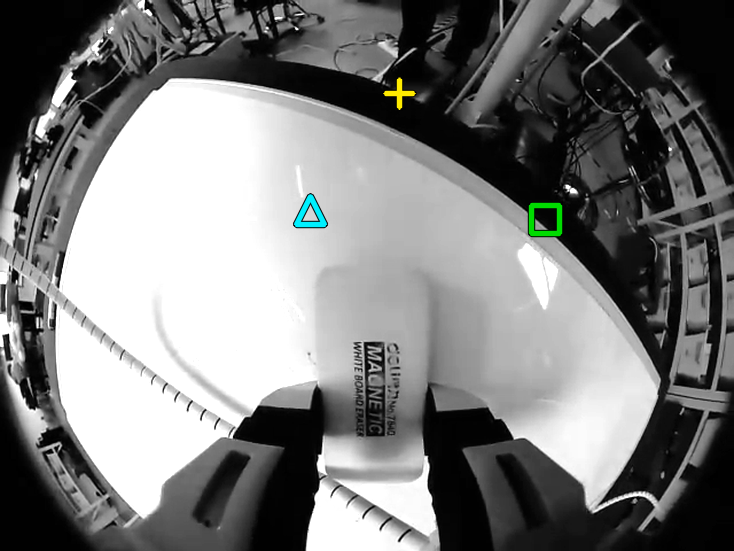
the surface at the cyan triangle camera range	12.9 centimetres
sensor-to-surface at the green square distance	13.7 centimetres
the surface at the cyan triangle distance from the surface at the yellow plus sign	11.9 centimetres
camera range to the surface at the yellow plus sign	14.4 centimetres
